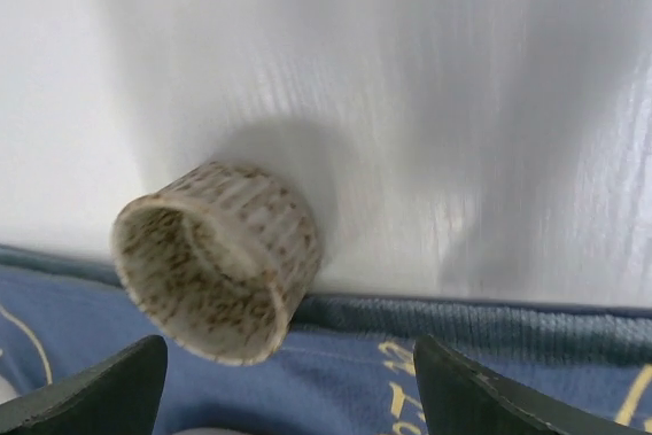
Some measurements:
- If the speckled cup were slid sideways to the farther side edge of the photo, which edge would it reach, left or right?
= right
- If you ran np.fliplr on the photo, which side would the speckled cup appear on, right or left?
= right
